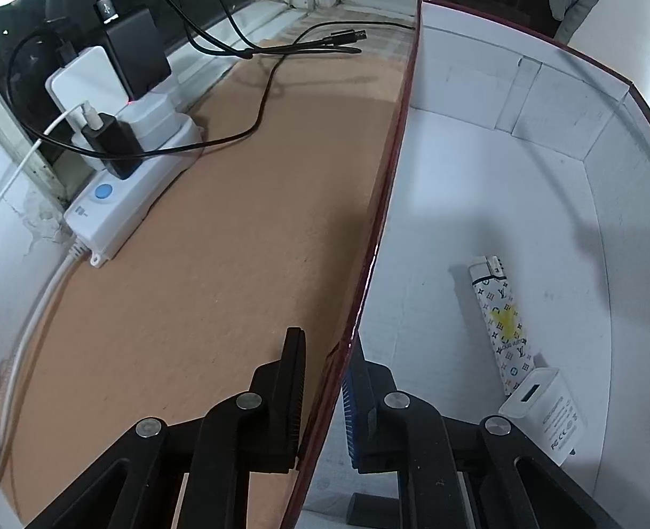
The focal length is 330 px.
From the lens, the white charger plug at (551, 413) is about 12 centimeters away.
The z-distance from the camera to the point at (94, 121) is 15 centimeters.
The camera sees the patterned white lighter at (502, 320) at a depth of 16 centimeters.
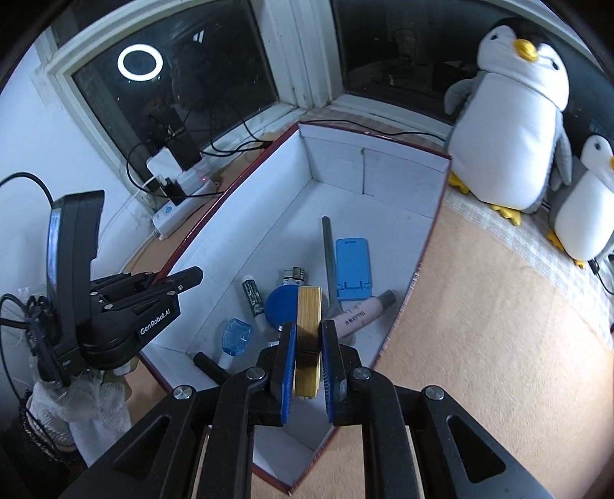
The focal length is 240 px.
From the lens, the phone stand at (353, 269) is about 26 centimeters away.
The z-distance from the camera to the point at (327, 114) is 45 centimeters.
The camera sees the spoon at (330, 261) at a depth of 27 centimeters.
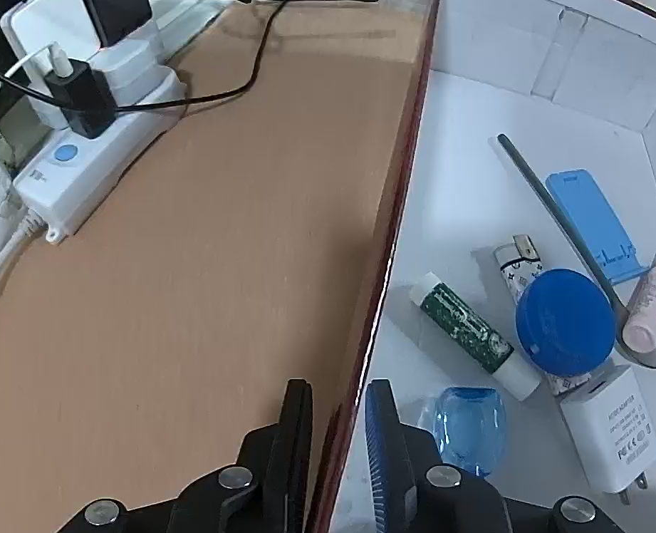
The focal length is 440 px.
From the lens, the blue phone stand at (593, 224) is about 22 centimeters away.
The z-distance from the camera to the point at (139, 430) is 17 centimeters.
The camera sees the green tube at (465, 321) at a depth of 18 centimeters.
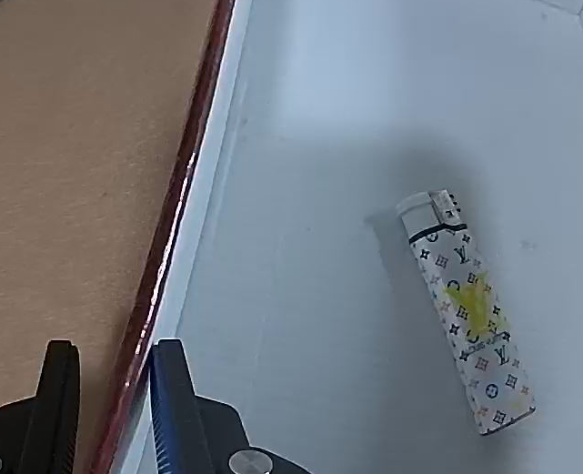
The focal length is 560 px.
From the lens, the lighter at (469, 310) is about 17 centimeters away.
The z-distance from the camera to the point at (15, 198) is 17 centimeters.
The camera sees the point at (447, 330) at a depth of 17 centimeters.
